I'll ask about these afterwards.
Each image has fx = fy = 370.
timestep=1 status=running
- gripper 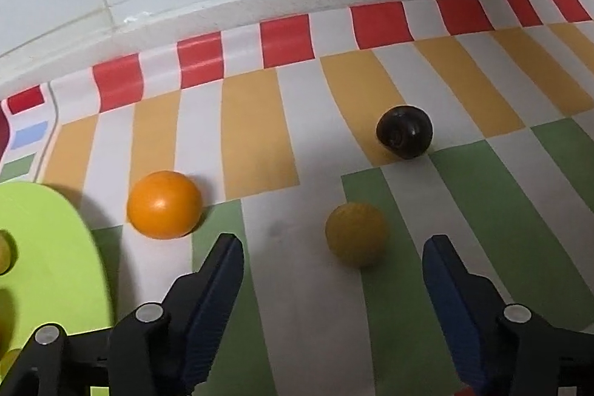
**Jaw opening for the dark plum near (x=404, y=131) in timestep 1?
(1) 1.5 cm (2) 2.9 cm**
2

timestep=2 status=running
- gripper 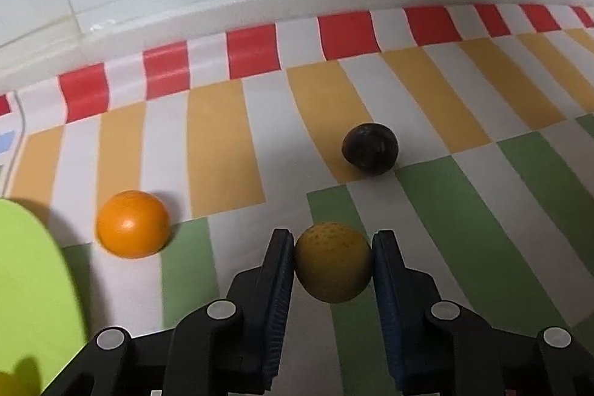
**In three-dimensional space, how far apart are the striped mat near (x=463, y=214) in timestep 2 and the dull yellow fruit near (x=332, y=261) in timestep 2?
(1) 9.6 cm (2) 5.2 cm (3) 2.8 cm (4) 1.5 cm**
1

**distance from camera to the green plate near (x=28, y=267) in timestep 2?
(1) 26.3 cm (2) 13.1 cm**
2

